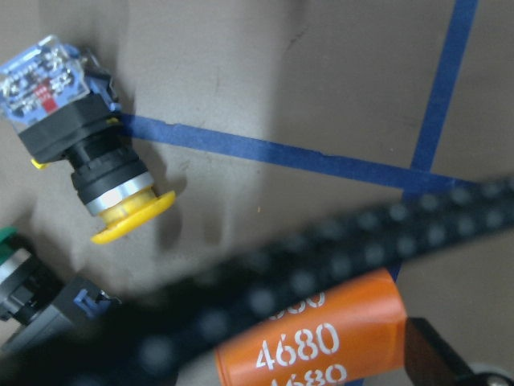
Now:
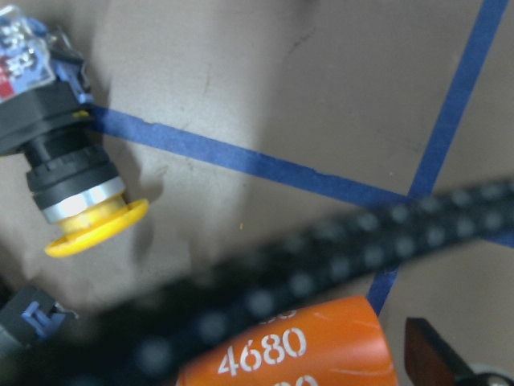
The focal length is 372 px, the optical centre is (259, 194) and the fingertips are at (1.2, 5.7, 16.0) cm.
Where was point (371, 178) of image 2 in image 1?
[374, 155]
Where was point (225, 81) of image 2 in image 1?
[233, 81]
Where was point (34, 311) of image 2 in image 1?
[83, 297]
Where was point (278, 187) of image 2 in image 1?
[289, 171]
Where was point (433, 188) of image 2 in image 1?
[433, 160]
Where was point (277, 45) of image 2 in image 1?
[276, 44]
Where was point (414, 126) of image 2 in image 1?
[408, 104]
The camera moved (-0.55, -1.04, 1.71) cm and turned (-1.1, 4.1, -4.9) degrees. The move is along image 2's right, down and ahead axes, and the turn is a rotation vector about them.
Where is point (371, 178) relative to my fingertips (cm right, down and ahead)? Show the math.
Same point in image 1: (374, 155)
Lens distortion: small
Without the rotation = (374, 155) rotated by (1.1, -4.1, 4.9) degrees = (349, 157)
Parallax in x = 349 - 371 = -22 px
Pixels from centre = 349 - 259 = 90 px
Depth = (focal length * move right - pixels from centre * move ahead) / parallax = (372 * (-0.55) - 90 * 1.71) / (-22) = (-204.6 - 153.9) / (-22) = -358.5 / (-22) = 16.3 cm
Right of the camera = (x - centre x) * depth / focal length = (371 - 259) * 16.3 / 372 = 4.9 cm
Down from the camera = (y - centre y) * depth / focal length = (178 - 194) * 16.3 / 372 = -0.7 cm
From the fingertips = (right, down, depth) - fingertips = (4.9, -0.7, 16.3) - (1.2, 5.7, 16.0) = (3.7, -6.4, 0.3) cm
Between the fingers? no
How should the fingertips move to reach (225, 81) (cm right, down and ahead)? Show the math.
Same point in image 1: (233, 81)
Lens distortion: small
Without the rotation = (233, 81) rotated by (1.1, -4.1, 4.9) degrees = (216, 69)
Parallax in y = 69 - 81 = -12 px
Pixels from centre = 69 - 194 = -125 px
Depth = (focal length * move down - pixels from centre * move ahead) / parallax = (372 * (-1.04) - (-125) * 1.71) / (-12) = (-386.88 - (-213.75)) / (-12) = -173.13 / (-12) = 14.4 cm
Right of the camera = (x - centre x) * depth / focal length = (225 - 259) * 14.4 / 372 = -1.3 cm
Down from the camera = (y - centre y) * depth / focal length = (81 - 194) * 14.4 / 372 = -4.4 cm
From the fingertips = (right, down, depth) - fingertips = (-1.3, -4.4, 14.4) - (1.2, 5.7, 16.0) = (-2.5, -10.1, -1.6) cm
Between the fingers? no
